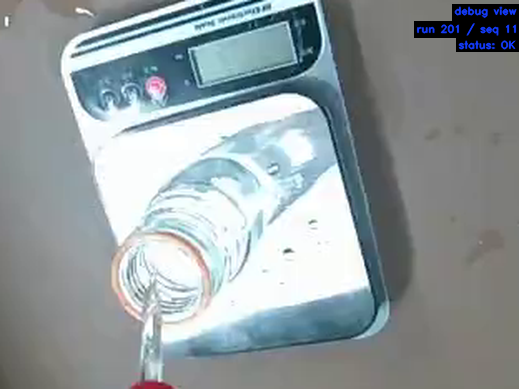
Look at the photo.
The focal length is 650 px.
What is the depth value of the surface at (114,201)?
Around 0.356 m.
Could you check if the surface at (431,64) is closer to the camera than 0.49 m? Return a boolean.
True
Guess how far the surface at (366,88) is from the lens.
Around 0.347 m.
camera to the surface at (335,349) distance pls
Around 0.402 m.
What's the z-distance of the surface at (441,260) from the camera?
Around 0.371 m.
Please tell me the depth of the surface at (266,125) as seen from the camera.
Around 0.331 m.
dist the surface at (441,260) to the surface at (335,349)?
Around 0.086 m.
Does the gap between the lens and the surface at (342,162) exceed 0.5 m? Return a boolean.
False
